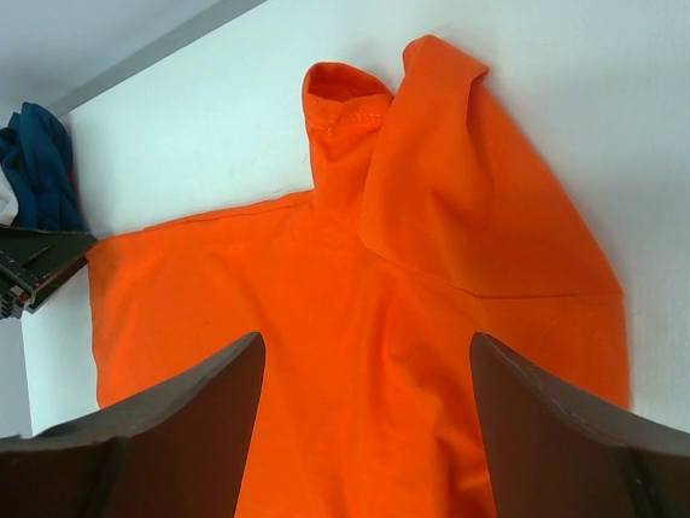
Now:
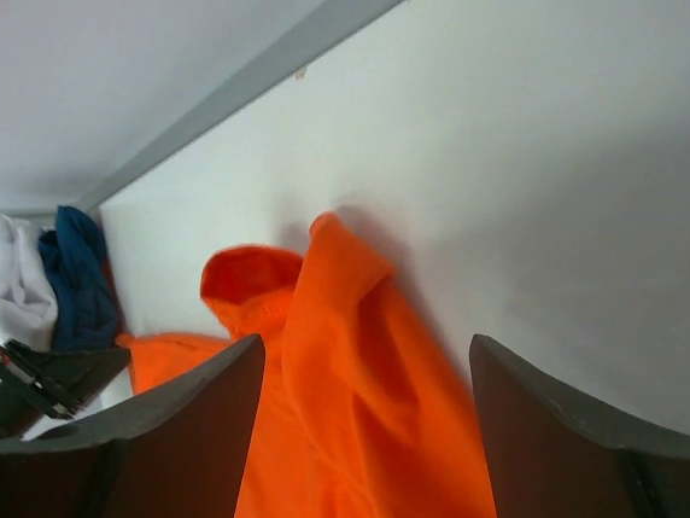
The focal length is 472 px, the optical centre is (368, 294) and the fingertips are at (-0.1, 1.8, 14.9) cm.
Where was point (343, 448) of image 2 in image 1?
[414, 245]
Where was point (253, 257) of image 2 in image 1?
[346, 74]
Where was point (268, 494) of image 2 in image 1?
[293, 345]
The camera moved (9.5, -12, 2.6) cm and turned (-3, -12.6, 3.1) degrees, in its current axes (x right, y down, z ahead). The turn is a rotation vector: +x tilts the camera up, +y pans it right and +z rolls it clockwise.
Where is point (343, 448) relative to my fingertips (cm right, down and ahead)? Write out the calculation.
In image 1: (414, 245)
Lens distortion: small
Without the rotation = (414, 245) rotated by (3, 12.6, -3.1) degrees = (520, 211)
Shift in y = 211 - 448 = -237 px
Pixels from centre = 211 - 294 = -83 px
Depth = (focal length * move down - pixels from centre * move ahead) / shift = (472 * (-12) - (-83) * 2.6) / (-237) = (-5664 - (-215.8)) / (-237) = -5448.2 / (-237) = 23.0 cm
Right of the camera = (x - centre x) * depth / focal length = (343 - 368) * 23.0 / 472 = -1.2 cm
Down from the camera = (y - centre y) * depth / focal length = (448 - 294) * 23.0 / 472 = 7.5 cm
From the fingertips = (right, down, depth) - fingertips = (-1.2, 7.5, 23.0) - (-0.1, 1.8, 14.9) = (-1.1, 5.7, 8.1) cm
Between the fingers? no
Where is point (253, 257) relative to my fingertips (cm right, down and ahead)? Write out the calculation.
In image 1: (346, 74)
Lens distortion: small
Without the rotation = (346, 74) rotated by (3, 12.6, -3.1) degrees = (438, 39)
Shift in y = 39 - 257 = -218 px
Pixels from centre = 39 - 294 = -255 px
Depth = (focal length * move down - pixels from centre * move ahead) / shift = (472 * (-12) - (-255) * 2.6) / (-218) = (-5664 - (-663)) / (-218) = -5001 / (-218) = 22.9 cm
Right of the camera = (x - centre x) * depth / focal length = (253 - 368) * 22.9 / 472 = -5.6 cm
Down from the camera = (y - centre y) * depth / focal length = (257 - 294) * 22.9 / 472 = -1.8 cm
From the fingertips = (right, down, depth) - fingertips = (-5.6, -1.8, 22.9) - (-0.1, 1.8, 14.9) = (-5.5, -3.6, 8.0) cm
Between the fingers? no
